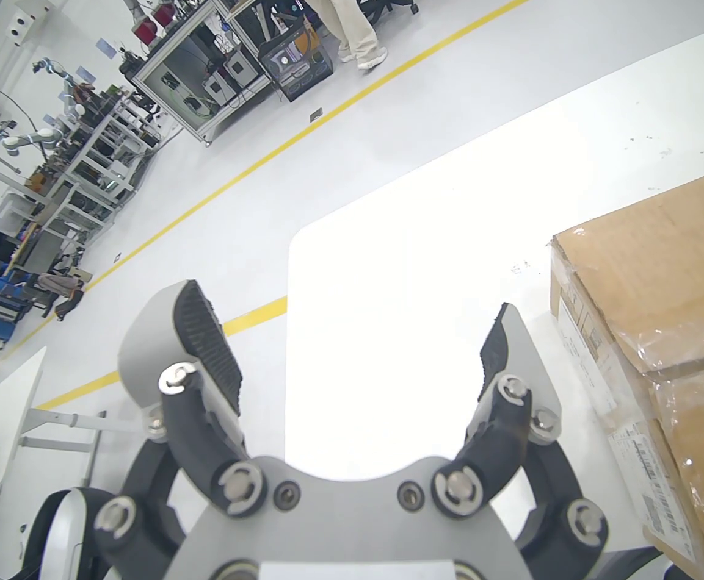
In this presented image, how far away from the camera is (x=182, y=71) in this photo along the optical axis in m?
2.73

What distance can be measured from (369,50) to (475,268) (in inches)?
90.98

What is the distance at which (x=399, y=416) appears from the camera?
39.3 centimetres

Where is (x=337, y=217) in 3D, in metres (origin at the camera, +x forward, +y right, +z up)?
(0.624, -0.031, 0.155)

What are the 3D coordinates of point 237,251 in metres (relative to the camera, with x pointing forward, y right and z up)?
(1.948, -0.765, 0.258)

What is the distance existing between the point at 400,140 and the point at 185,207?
2197 mm

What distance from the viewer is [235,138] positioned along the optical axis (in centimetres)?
284.2

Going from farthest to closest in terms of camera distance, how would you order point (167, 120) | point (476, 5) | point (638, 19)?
point (167, 120) > point (476, 5) > point (638, 19)

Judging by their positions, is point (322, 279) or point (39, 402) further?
point (39, 402)

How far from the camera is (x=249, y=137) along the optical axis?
2684mm

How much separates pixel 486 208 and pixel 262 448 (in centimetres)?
124.1

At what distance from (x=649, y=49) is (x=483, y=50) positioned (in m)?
0.79

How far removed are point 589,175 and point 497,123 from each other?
3.783ft

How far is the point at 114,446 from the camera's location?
66.23 inches

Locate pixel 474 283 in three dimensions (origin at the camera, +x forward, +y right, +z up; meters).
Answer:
(0.420, 0.177, 0.010)

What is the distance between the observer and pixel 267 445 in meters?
1.20

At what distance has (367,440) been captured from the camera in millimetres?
403

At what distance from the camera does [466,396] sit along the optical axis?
1.191 feet

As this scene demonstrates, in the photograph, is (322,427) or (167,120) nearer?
(322,427)

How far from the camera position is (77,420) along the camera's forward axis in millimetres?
1279

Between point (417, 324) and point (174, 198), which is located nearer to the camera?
point (417, 324)

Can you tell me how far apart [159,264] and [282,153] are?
1.44m

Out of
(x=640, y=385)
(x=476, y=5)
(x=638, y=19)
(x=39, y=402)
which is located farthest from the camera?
(x=39, y=402)
